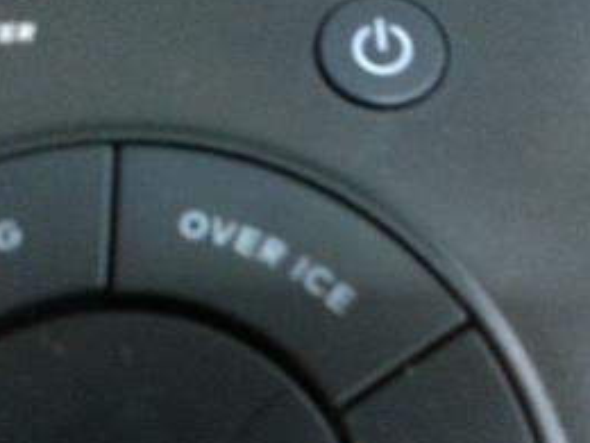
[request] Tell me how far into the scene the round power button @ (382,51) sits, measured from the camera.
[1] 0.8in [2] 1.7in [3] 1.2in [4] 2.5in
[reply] 4
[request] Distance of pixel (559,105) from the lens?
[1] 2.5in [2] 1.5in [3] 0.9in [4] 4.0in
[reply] 1
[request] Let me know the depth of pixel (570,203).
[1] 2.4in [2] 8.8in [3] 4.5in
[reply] 1
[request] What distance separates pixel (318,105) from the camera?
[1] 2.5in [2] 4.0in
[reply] 1
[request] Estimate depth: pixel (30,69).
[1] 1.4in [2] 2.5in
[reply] 2
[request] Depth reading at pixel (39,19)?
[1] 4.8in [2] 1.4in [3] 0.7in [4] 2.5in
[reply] 4
